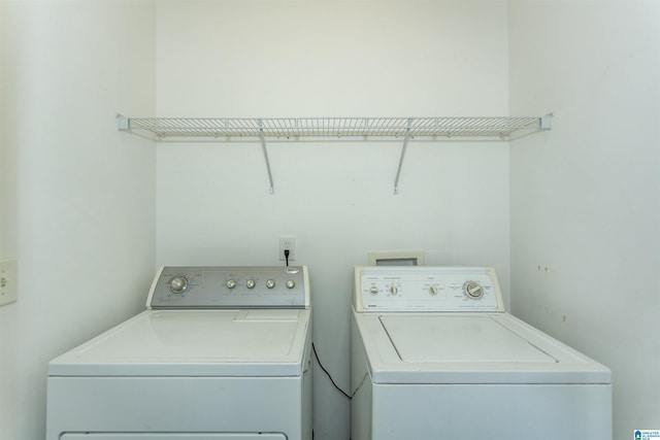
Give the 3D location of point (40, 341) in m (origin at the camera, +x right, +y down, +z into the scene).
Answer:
(-0.91, 0.38, 0.90)

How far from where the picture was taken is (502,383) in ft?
2.45

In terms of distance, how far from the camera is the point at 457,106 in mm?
1571

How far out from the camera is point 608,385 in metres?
0.75

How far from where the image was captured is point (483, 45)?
1.57 m

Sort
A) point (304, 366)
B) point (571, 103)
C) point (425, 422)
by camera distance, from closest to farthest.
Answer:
point (425, 422), point (304, 366), point (571, 103)

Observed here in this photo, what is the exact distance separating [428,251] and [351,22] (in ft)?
4.32

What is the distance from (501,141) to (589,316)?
3.09 feet

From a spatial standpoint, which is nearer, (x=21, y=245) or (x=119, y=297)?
(x=21, y=245)

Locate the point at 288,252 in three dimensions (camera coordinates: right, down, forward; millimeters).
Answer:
(-222, 175, 1529)

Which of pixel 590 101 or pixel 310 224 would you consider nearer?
pixel 590 101

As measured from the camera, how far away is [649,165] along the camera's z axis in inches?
33.1

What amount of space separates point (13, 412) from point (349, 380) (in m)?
1.30

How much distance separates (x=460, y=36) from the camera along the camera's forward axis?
5.16 ft

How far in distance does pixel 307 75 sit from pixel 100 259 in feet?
4.26

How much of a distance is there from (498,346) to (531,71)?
1.28 meters

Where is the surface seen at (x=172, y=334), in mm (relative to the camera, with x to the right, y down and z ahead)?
(-552, 402, 1011)

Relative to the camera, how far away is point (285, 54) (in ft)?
5.12

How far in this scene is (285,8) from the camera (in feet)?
5.09

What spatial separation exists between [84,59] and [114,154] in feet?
1.17

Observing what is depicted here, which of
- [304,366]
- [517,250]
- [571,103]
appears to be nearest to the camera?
[304,366]

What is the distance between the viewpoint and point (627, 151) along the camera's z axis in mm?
907

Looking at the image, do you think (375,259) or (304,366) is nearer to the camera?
(304,366)
